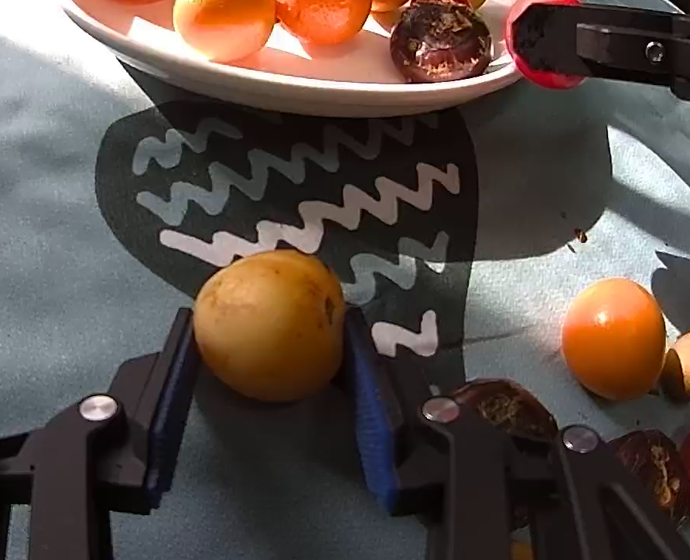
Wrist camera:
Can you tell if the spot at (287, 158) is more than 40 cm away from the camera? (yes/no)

no

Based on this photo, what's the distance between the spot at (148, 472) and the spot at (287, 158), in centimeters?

I get 12.3 cm.

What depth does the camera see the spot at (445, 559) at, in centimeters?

5.4 cm or so.

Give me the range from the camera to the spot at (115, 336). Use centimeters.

It's 12.3 cm away.

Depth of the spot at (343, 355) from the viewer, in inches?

About 4.6 in from the camera.

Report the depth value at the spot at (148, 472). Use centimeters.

It's about 6.8 cm away.

